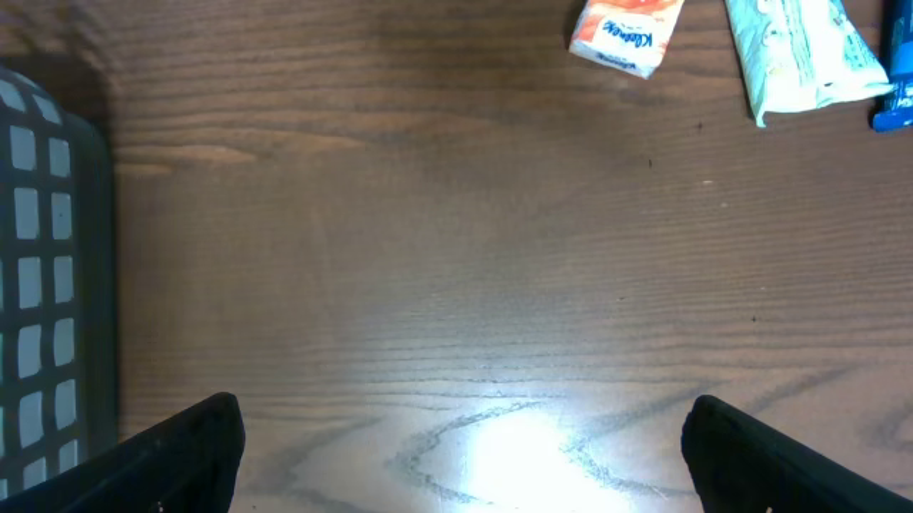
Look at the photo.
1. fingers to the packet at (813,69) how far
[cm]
approx. 30.7cm
